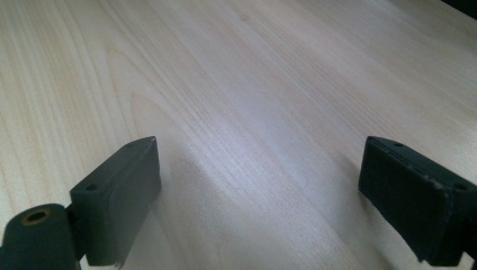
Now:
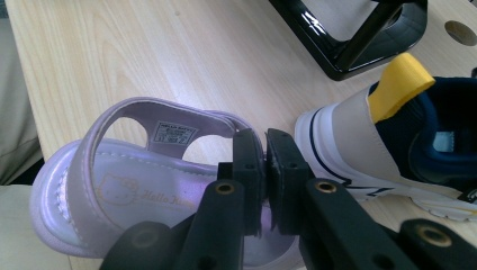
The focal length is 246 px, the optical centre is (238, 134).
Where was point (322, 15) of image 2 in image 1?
out of view
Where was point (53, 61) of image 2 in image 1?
[45, 155]
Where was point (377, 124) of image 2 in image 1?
out of view
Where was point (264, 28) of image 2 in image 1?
[398, 11]
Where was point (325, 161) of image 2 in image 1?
out of view
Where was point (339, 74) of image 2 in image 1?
out of view
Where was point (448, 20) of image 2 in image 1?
out of view
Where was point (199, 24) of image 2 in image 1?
[287, 27]
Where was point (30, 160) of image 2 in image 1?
out of view
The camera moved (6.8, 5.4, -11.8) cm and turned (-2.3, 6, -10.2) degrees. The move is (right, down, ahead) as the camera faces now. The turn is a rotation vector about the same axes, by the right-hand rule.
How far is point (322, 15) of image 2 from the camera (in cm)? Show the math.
In image 1: out of view, so can't triangulate
Depth by eye ≈ 30.7 cm
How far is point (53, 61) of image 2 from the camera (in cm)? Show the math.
In image 1: (45, 155)
Lens distortion: small
With the camera's turn undone = (45, 155) rotated by (2.3, -6, 10.2) degrees = (0, 106)
Parallax in x = 0 - 53 = -53 px
Pixels from centre = 0 - 238 = -238 px
Depth = (focal length * move right - pixels from centre * move ahead) / parallax = (246 * 6.8 - (-238) * (-11.8)) / (-53) = (1672.8 - 2808.4) / (-53) = -1135.6 / (-53) = 21.4 cm
